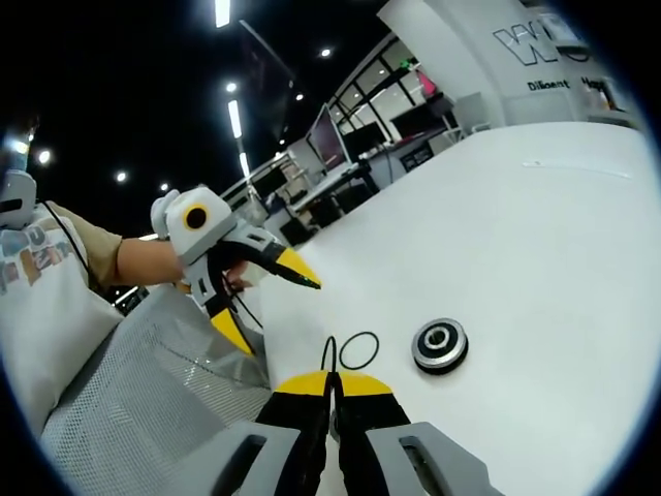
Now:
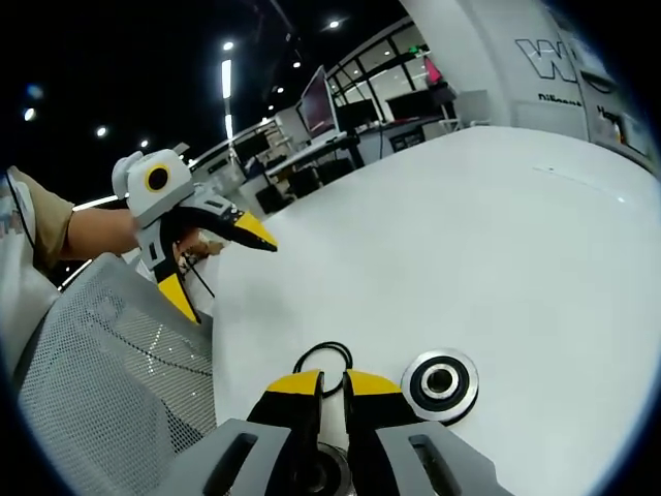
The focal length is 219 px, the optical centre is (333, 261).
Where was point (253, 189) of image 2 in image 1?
[277, 224]
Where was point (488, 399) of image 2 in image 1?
[480, 352]
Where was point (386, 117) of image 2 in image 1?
[394, 136]
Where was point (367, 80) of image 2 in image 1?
[368, 102]
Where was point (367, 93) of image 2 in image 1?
[371, 116]
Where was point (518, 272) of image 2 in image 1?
[502, 259]
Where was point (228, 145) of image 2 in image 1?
[246, 182]
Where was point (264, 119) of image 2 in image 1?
[278, 154]
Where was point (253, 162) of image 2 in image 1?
[273, 198]
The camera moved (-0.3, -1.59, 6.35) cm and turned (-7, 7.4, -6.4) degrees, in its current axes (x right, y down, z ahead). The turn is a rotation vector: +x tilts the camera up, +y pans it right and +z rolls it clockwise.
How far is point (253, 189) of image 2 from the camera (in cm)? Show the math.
Match in image 1: (277, 224)
Lens distortion: too large to triangulate
Depth by eye: about 315.3 cm
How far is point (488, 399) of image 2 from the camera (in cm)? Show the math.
Match in image 1: (480, 352)
Lens distortion: too large to triangulate
Depth by eye: about 8.0 cm
